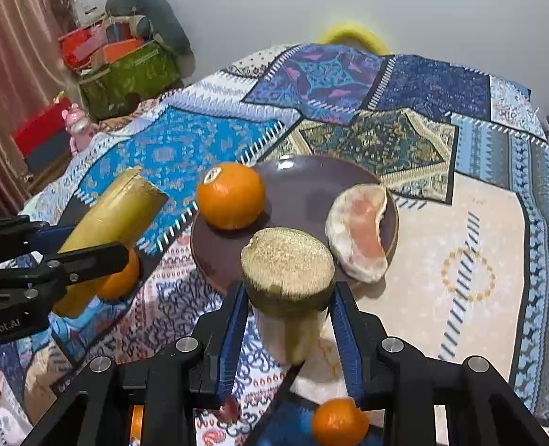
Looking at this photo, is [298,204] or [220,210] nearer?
[220,210]

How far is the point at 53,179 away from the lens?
0.817 meters

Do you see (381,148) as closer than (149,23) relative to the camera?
Yes

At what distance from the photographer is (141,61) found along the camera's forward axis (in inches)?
48.47

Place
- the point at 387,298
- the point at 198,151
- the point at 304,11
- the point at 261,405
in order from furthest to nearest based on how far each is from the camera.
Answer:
the point at 304,11
the point at 198,151
the point at 387,298
the point at 261,405

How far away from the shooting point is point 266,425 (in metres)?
0.164

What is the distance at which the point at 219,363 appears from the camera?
74 mm

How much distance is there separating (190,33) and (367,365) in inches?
66.97

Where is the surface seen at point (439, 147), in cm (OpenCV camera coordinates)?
(21.6, -9.9, 33.0)

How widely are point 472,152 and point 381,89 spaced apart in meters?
0.204

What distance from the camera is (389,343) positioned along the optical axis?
0.076 meters

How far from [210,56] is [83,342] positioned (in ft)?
5.084

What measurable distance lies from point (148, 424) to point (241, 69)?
0.578 m

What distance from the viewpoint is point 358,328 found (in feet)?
0.284

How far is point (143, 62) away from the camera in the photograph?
124.5 cm

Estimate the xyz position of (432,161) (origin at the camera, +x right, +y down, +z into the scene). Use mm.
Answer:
(195, -75, 317)

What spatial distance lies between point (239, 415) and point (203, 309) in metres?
0.096

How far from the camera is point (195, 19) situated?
1.223 m

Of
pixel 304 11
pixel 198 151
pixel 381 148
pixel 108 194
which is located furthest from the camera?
pixel 304 11

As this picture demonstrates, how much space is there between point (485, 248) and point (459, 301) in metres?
0.064

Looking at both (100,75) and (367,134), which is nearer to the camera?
(367,134)

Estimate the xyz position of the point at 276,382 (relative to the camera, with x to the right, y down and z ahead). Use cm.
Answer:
(0.1, 11.3, 18.5)

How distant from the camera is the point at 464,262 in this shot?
0.709 feet
